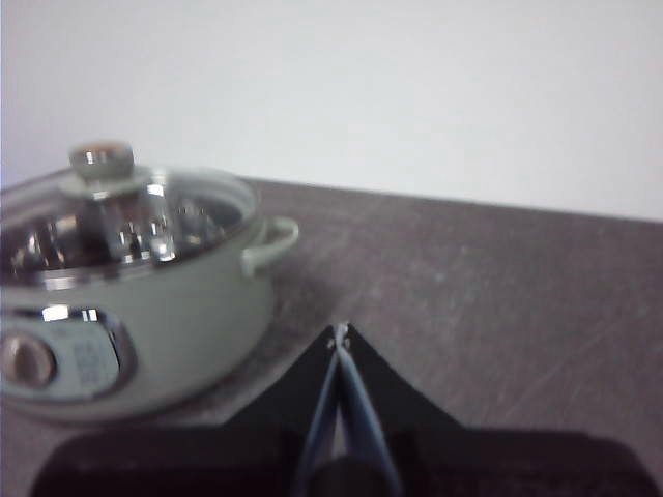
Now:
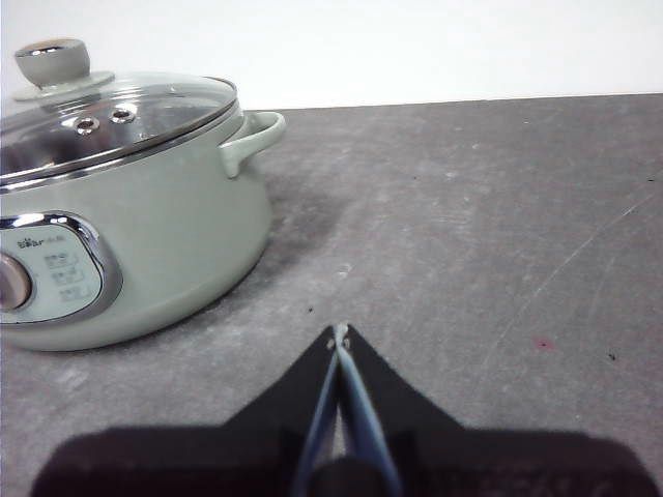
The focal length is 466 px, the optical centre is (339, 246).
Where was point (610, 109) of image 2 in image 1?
[588, 228]
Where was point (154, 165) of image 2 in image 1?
[183, 269]
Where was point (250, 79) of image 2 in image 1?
[262, 152]
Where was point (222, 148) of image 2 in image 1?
[242, 254]
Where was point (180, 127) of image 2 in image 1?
[210, 239]
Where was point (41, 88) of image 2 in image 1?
[87, 183]
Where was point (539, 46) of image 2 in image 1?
[528, 162]
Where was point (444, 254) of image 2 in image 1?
[428, 361]
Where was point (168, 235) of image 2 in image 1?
[184, 330]
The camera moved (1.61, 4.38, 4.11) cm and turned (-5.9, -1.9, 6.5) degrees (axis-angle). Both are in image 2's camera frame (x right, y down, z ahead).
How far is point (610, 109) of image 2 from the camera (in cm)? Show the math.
In image 1: (588, 228)
Lens distortion: small
With the camera's turn undone = (588, 228) rotated by (5.9, 1.9, -6.5) degrees = (605, 149)
Parallax in y = 149 − 109 = 40 px
Pixels from centre = 149 − 246 = -97 px
Depth = (focal length × move down − pixels from centre × move ahead) / parallax = (466 × 4.38 − (-97) × 4.11) / 40 = (2041.08 − (-398.67)) / 40 = 2439.75 / 40 = 61.0 cm
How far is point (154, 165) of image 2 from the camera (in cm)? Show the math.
In image 1: (183, 269)
Lens distortion: small
With the camera's turn undone = (183, 269) rotated by (5.9, 1.9, -6.5) degrees = (201, 238)
Parallax in y = 238 − 165 = 73 px
Pixels from centre = 238 − 246 = -8 px
Depth = (focal length × move down − pixels from centre × move ahead) / parallax = (466 × 4.38 − (-8) × 4.11) / 73 = (2041.08 − (-32.88)) / 73 = 2073.96 / 73 = 28.4 cm
